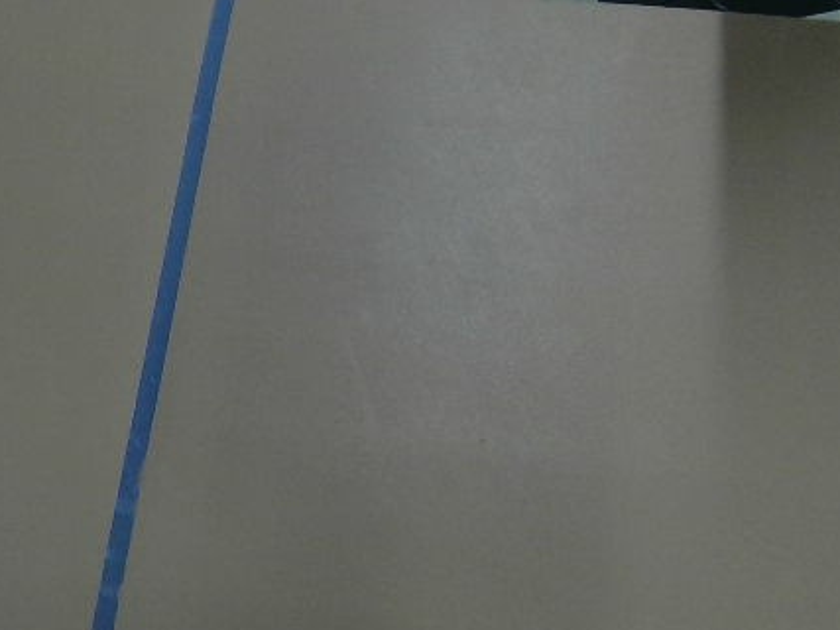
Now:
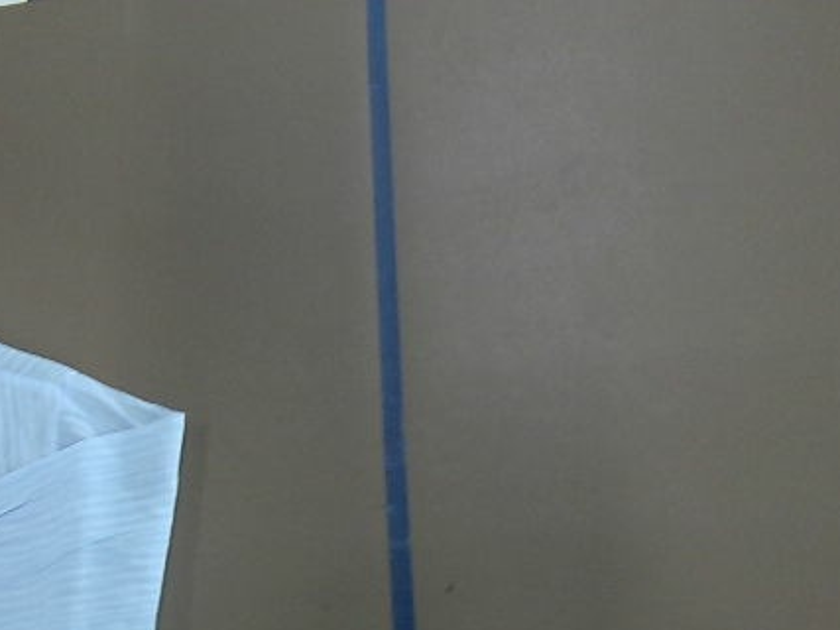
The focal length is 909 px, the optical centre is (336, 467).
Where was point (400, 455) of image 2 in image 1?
[131, 502]
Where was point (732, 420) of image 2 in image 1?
[456, 528]
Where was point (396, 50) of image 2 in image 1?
[224, 87]
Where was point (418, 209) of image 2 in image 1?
[207, 255]
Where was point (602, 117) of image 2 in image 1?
[406, 199]
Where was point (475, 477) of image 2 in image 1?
[198, 538]
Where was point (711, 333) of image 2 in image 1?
[456, 438]
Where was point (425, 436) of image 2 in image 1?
[160, 487]
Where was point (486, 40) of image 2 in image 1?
[314, 97]
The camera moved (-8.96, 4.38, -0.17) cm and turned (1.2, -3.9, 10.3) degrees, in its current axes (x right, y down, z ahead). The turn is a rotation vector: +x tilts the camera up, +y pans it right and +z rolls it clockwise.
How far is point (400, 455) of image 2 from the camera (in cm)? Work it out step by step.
Match in image 1: (131, 502)
Lens distortion: small
Without the rotation = (131, 502) rotated by (-1.2, 3.9, -10.3) degrees = (206, 551)
Parallax in x = 206 - 400 = -194 px
Pixels from centre = 206 - 336 = -130 px
Depth = (focal length × move right - pixels from centre × move ahead) / parallax = (909 × (-8.96) - (-130) × (-0.17)) / (-194) = (-8144.64 - 22.1) / (-194) = -8166.74 / (-194) = 42.1 cm
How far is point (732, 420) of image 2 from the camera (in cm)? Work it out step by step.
Match in image 1: (456, 528)
Lens distortion: small
Without the rotation = (456, 528) rotated by (-1.2, 3.9, -10.3) degrees = (530, 520)
Parallax in x = 530 - 732 = -202 px
Pixels from centre = 530 - 336 = 194 px
Depth = (focal length × move right - pixels from centre × move ahead) / parallax = (909 × (-8.96) - 194 × (-0.17)) / (-202) = (-8144.64 - (-32.98)) / (-202) = -8111.66 / (-202) = 40.2 cm
